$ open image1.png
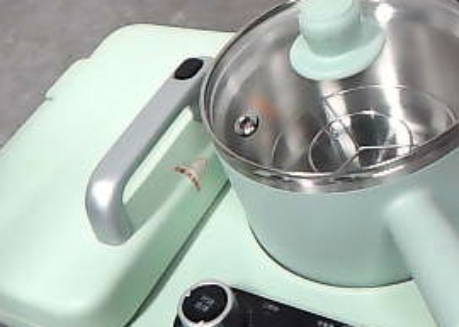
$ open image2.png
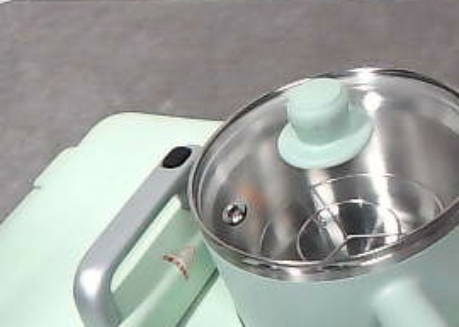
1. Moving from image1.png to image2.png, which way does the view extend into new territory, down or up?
up
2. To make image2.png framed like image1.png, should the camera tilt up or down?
down
